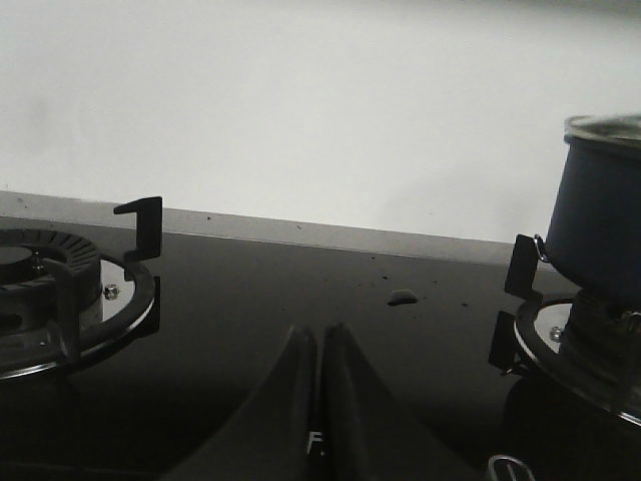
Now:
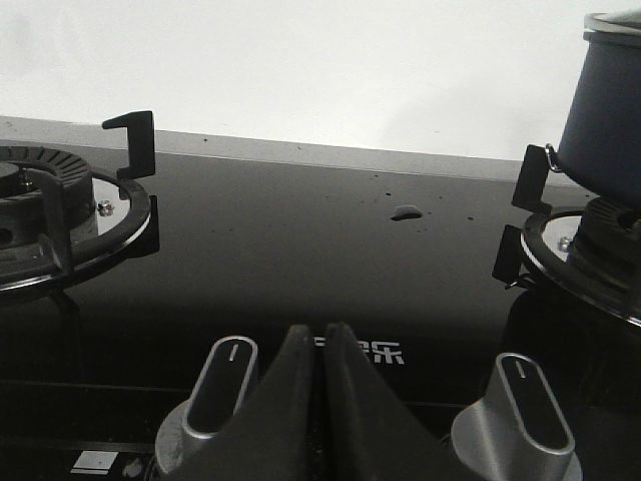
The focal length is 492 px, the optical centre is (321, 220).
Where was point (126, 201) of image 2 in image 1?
[131, 283]
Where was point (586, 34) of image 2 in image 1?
[566, 137]
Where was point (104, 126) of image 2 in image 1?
[115, 211]
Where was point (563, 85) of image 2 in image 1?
[549, 173]
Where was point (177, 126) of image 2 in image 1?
[182, 204]
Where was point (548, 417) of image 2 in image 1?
out of view
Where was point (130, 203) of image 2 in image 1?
[135, 286]
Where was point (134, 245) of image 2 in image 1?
[138, 329]
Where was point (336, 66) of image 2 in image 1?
[335, 152]
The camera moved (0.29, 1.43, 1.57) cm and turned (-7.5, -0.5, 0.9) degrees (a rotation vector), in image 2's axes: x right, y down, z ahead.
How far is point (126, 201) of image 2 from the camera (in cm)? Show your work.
Same point in image 1: (131, 283)
Lens distortion: small
With the camera's turn undone = (131, 283) rotated by (7.5, 0.5, -0.9) degrees = (138, 221)
Shift in y = 221 − 201 = 20 px
Pixels from centre = 221 − 220 = 1 px
Depth = (focal length × move down − pixels from centre × move ahead) / shift = (492 × 1.43 − 1 × 1.57) / 20 = (703.56 − 1.57) / 20 = 701.99 / 20 = 35.1 cm
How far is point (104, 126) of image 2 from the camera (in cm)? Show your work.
Same point in image 1: (115, 211)
Lens distortion: small
With the camera's turn undone = (115, 211) rotated by (7.5, 0.5, -0.9) degrees = (117, 149)
Shift in y = 149 − 126 = 23 px
Pixels from centre = 149 − 220 = -71 px
Depth = (focal length × move down − pixels from centre × move ahead) / shift = (492 × 1.43 − (-71) × 1.57) / 23 = (703.56 − (-111.47)) / 23 = 815.03 / 23 = 35.4 cm
